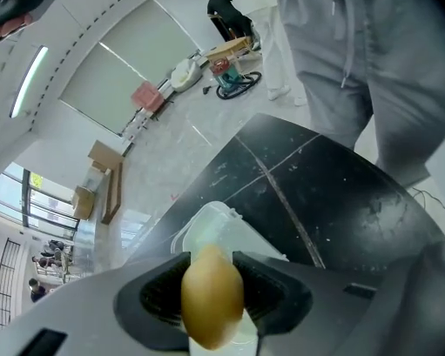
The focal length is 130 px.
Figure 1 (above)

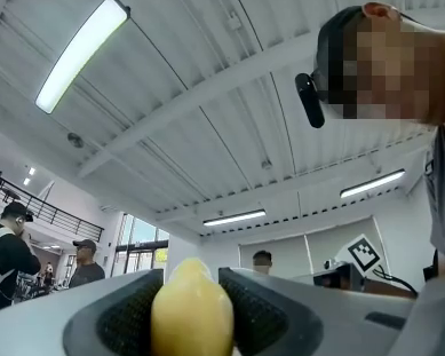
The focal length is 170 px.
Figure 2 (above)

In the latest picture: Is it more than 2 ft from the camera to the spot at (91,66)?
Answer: yep
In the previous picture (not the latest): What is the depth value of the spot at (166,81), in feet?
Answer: 9.9 ft
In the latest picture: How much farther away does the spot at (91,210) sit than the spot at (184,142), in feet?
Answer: 13.7 ft
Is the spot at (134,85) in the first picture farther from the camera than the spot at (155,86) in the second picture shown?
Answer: yep
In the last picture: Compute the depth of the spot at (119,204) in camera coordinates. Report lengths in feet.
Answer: 8.7 ft
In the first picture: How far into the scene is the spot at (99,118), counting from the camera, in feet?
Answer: 8.2 ft
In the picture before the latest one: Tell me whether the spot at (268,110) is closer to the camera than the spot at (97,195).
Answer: yep
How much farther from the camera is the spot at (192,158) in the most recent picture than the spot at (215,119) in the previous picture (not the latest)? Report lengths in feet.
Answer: 1.7 ft
